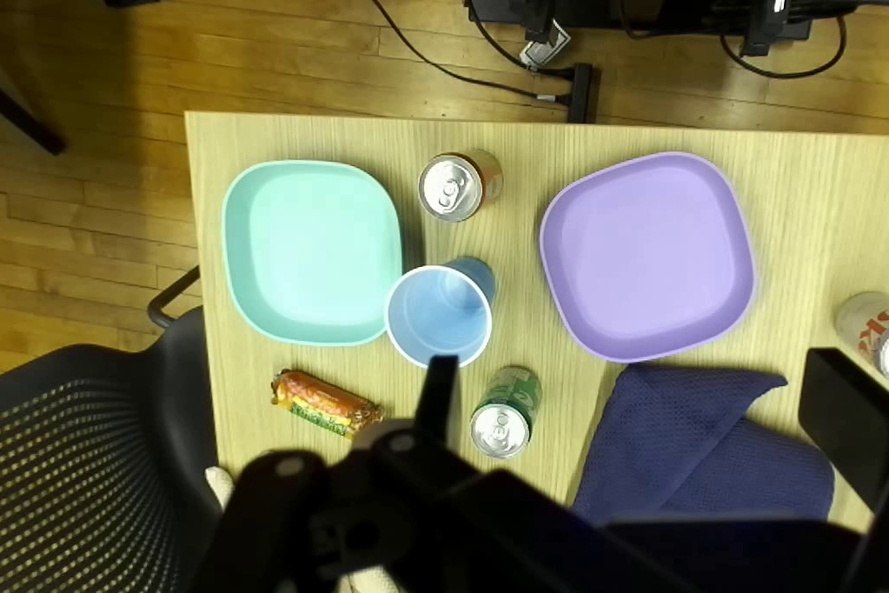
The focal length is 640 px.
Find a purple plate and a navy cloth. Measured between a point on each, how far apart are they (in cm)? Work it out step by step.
Purple plate: at (647, 259), depth ≈ 60.9 cm
Navy cloth: at (686, 459), depth ≈ 61.4 cm
Offset across the image ≈ 19.6 cm
Depth offset = 61.4 - 60.9 = 0.5 cm
Straight-line distance = √(offset across the image² + depth offset²) = √(19.6² + 0.5²) = 19.6 cm
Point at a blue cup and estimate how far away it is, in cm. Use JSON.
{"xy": [439, 298], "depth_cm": 60.7}
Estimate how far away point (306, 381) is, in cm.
68.4
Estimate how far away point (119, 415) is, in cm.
95.2
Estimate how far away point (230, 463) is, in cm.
74.3
